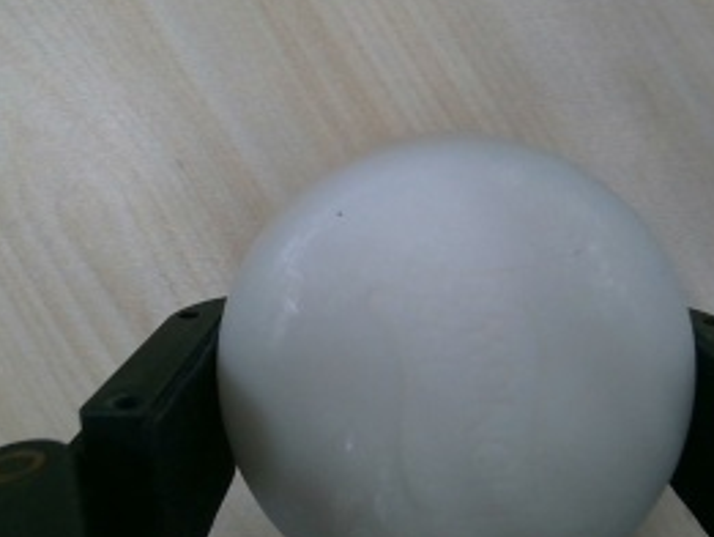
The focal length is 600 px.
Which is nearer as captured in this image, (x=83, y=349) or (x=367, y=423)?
(x=367, y=423)

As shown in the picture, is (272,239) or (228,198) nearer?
(272,239)

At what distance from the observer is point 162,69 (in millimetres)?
124

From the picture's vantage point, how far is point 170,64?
0.12 meters

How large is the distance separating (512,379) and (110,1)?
11.1 centimetres

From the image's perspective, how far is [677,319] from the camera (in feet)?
0.24

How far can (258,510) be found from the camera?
126mm

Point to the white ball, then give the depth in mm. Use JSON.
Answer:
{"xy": [452, 373], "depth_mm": 69}

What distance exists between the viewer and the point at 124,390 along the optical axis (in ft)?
0.23

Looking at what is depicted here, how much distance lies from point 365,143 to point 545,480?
0.249 ft

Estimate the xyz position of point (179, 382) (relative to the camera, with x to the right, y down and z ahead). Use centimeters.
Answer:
(-2.2, 1.4, 7.4)

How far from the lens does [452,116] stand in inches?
4.74

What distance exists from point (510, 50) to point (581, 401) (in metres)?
0.08

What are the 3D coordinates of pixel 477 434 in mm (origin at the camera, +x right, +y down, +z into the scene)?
(14, 20, 69)

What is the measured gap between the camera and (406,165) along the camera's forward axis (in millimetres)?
75

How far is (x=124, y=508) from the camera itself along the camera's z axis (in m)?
0.07
